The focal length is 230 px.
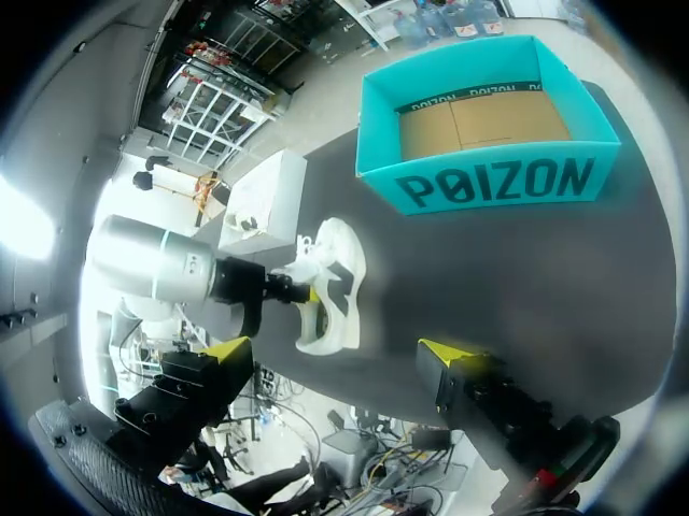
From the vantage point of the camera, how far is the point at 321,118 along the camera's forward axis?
2174 millimetres

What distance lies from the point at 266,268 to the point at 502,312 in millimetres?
659

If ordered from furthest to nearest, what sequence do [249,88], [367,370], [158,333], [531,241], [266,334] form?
[158,333] → [249,88] → [266,334] → [367,370] → [531,241]

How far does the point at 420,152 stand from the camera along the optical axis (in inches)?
16.64

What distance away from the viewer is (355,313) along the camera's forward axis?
45.0 cm

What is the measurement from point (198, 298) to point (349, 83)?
2.73 metres

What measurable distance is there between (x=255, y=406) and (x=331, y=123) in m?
2.97

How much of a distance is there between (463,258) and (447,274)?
0.130 ft

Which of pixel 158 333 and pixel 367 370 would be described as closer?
pixel 367 370

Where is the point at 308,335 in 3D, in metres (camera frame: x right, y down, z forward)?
(-0.056, 0.149, 0.424)

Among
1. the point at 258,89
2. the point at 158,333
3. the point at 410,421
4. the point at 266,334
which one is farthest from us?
the point at 158,333

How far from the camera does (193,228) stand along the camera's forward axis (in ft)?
13.45

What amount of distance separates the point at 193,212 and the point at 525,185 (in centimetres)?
516.3

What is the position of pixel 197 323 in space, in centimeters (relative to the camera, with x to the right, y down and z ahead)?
(-87.0, 39.6, 118.6)

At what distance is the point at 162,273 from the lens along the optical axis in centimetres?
22.5

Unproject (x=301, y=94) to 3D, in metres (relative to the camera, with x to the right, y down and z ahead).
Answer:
(-0.527, -2.483, 2.723)

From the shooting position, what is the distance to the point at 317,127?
2.19m

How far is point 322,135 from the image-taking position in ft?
6.83

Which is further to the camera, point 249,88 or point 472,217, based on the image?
point 249,88

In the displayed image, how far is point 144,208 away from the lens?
3.16m

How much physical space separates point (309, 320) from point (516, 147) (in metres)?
0.44

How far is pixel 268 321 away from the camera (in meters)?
0.66

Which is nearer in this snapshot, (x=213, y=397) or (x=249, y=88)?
(x=213, y=397)
